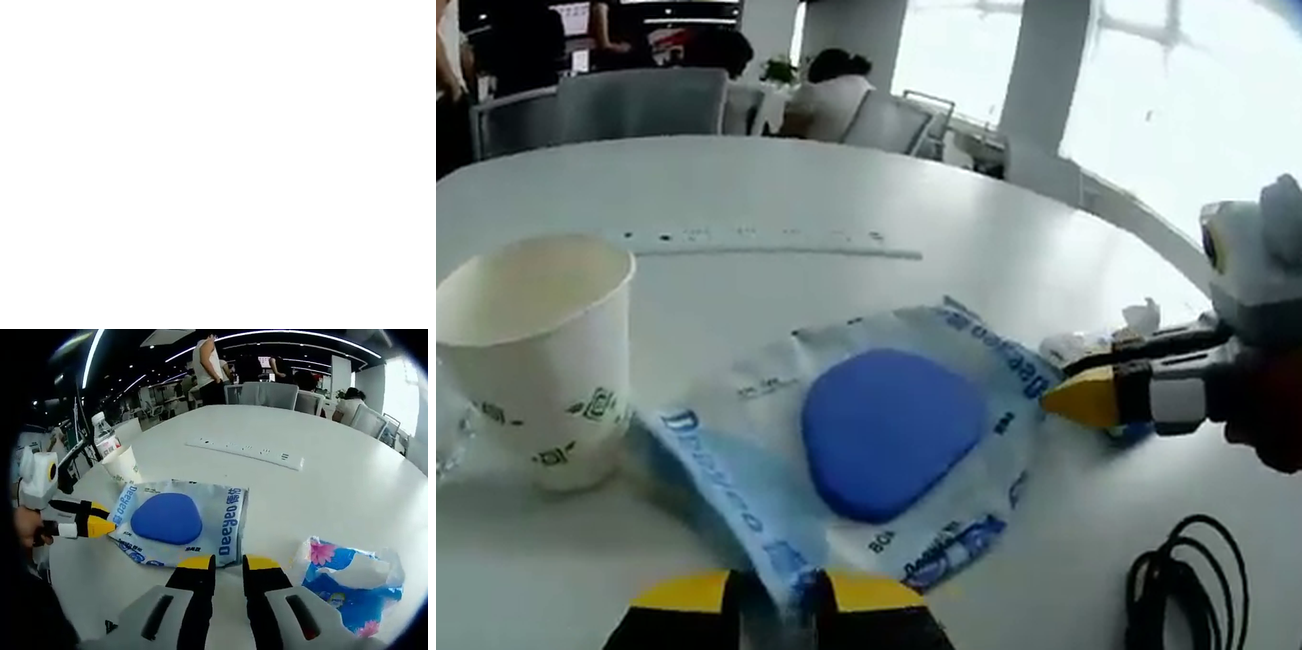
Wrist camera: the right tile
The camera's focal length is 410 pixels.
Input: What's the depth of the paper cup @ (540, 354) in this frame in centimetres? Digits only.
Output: 8.3
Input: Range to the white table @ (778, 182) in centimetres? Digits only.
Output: 44.6
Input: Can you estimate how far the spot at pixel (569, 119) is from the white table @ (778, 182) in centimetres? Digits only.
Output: 83.6
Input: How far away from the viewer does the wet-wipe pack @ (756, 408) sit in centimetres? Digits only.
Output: 15.6
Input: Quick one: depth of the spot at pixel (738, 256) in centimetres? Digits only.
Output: 28.9
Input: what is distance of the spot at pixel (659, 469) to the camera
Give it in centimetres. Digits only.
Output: 13.9
